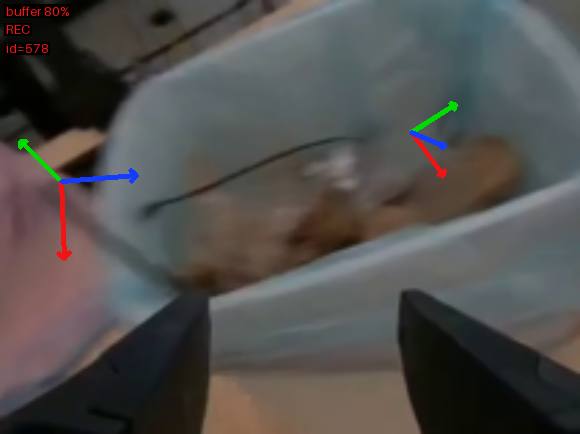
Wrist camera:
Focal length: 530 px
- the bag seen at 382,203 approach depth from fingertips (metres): 0.221
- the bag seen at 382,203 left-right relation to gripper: right
